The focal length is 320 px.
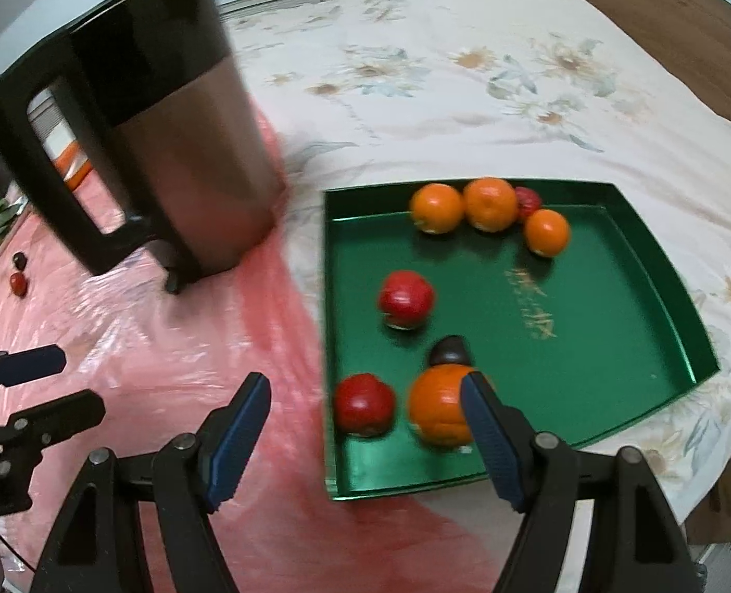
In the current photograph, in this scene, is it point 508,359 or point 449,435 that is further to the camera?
point 508,359

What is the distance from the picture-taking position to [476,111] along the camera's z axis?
35.0 cm

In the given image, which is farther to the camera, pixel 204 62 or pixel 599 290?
pixel 599 290

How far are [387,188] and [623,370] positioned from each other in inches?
9.30

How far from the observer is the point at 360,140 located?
1.047ft

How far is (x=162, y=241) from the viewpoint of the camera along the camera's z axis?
0.672ft

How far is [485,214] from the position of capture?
0.755 ft

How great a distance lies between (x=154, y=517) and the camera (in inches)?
5.04

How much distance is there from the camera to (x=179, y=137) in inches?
6.09

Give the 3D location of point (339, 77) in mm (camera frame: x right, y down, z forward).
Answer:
(-42, -345, 417)

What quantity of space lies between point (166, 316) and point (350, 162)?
223 mm

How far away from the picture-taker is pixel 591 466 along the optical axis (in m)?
0.063

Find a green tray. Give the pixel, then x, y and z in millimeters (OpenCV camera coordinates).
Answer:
(635, 307), at (230, 10, 201)

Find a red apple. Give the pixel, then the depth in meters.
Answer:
(405, 298), 0.187 meters

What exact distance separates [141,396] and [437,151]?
34.7 cm

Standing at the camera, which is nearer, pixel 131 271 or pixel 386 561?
pixel 386 561

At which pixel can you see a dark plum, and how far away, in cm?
[449, 351], 17.2 cm

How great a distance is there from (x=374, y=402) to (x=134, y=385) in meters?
0.175

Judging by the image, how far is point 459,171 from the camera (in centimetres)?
29.0

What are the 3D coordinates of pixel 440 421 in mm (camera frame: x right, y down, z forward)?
(35, 58, 138)
